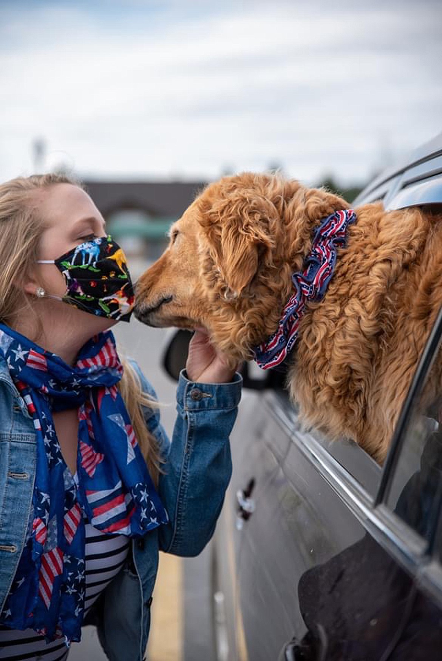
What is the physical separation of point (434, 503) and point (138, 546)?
4.53ft

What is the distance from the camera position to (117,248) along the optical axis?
8.82 ft

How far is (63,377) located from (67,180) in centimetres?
92

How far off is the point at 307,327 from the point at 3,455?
1077 millimetres

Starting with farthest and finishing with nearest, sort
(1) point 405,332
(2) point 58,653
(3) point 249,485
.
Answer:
(3) point 249,485
(2) point 58,653
(1) point 405,332

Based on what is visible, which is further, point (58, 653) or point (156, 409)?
point (156, 409)

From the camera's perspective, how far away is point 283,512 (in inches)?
86.0

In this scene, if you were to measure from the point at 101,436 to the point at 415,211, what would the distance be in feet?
4.52

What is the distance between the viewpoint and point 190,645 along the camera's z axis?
416 cm

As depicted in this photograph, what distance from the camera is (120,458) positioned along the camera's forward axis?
242cm

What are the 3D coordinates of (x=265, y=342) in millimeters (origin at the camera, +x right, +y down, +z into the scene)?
(165, 43, 2479)

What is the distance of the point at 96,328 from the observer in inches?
103

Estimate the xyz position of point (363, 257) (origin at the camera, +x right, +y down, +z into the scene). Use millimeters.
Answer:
(465, -237, 2184)

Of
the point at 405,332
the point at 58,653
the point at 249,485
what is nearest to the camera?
the point at 405,332

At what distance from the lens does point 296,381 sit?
7.79ft

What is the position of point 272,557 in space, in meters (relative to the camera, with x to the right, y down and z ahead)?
(0.16, 0.73, 2.15)

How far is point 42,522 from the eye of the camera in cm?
212

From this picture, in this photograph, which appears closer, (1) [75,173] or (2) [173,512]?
(2) [173,512]

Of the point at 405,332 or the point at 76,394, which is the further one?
the point at 76,394

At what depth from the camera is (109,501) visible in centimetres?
235

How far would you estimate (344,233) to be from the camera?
2279mm

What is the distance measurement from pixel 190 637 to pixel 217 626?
27.0 inches

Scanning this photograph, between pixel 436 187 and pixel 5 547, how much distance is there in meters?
1.74
